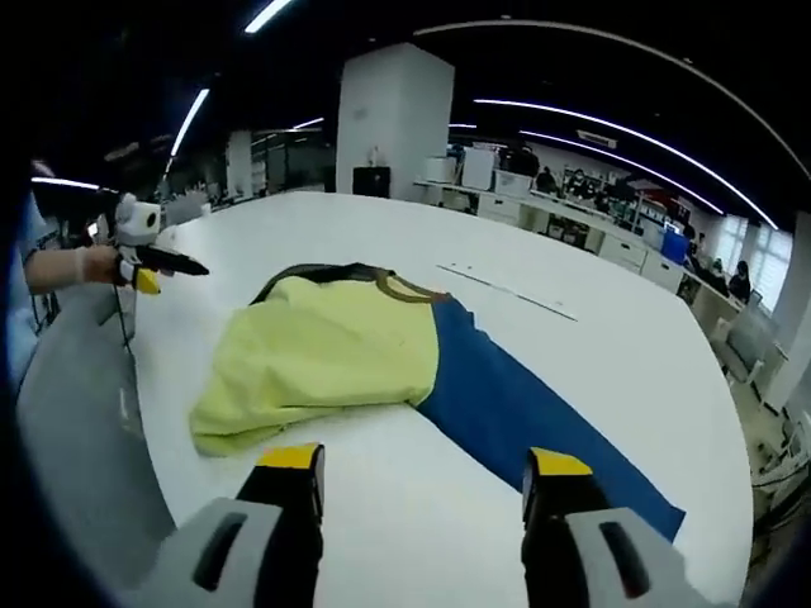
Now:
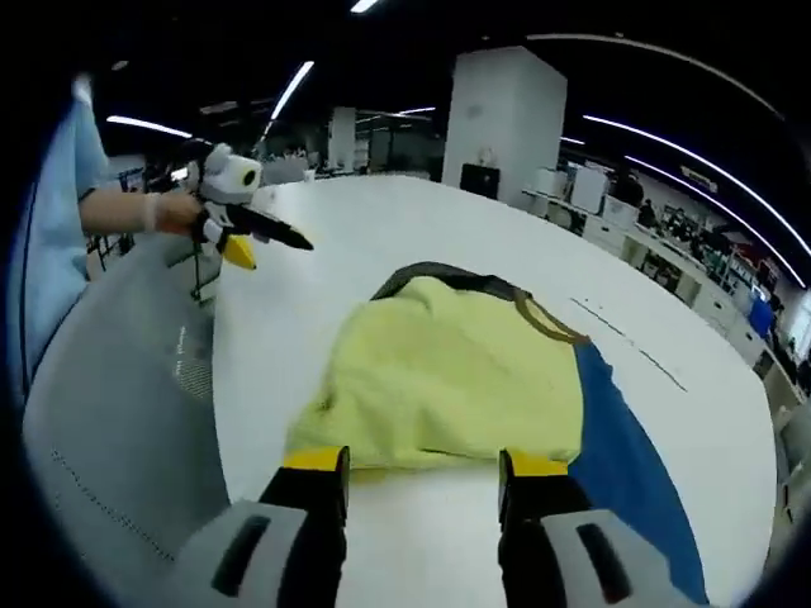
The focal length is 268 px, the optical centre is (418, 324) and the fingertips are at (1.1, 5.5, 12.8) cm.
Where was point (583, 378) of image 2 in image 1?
[439, 327]
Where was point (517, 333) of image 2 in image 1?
[374, 305]
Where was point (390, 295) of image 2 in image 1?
[263, 298]
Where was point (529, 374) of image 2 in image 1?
[380, 334]
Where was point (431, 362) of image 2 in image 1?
[290, 343]
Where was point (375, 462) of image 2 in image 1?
[244, 426]
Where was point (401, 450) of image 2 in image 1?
[261, 409]
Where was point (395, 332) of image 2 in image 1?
[263, 326]
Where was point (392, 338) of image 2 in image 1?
[260, 332]
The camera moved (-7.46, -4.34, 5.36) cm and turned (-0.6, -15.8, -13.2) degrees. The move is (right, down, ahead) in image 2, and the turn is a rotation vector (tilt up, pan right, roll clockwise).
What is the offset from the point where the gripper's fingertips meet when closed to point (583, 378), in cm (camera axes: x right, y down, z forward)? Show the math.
In image 1: (439, 327)
Lens distortion: too large to triangulate
Depth ≈ 26.5 cm
Right of the camera ≈ 19.2 cm
Down from the camera ≈ 6.2 cm
Offset = (right, down, depth) - fingertips = (19.2, 6.2, 26.5) - (1.1, 5.5, 12.8) = (18.1, 0.7, 13.7) cm
Between the fingers? no
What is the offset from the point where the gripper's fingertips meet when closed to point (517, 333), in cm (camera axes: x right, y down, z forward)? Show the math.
In image 1: (374, 305)
Lens distortion: too large to triangulate
Depth ≈ 32.0 cm
Right of the camera ≈ 12.4 cm
Down from the camera ≈ 1.1 cm
Offset = (right, down, depth) - fingertips = (12.4, 1.1, 32.0) - (1.1, 5.5, 12.8) = (11.3, -4.4, 19.2) cm
Between the fingers? no
